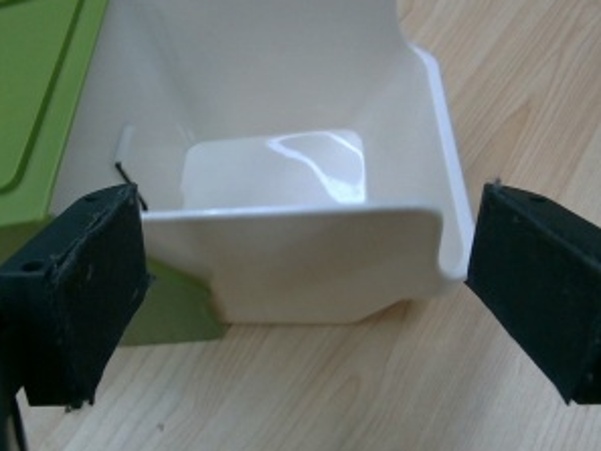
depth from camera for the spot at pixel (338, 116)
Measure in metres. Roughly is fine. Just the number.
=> 0.28
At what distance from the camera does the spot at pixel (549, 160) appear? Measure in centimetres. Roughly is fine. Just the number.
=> 25
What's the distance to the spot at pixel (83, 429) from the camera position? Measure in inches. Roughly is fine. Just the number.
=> 9
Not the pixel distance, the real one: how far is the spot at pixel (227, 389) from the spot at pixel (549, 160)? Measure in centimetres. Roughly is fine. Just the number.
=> 21
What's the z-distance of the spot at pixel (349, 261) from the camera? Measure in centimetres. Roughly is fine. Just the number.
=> 17
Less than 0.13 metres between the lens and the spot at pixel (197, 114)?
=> no
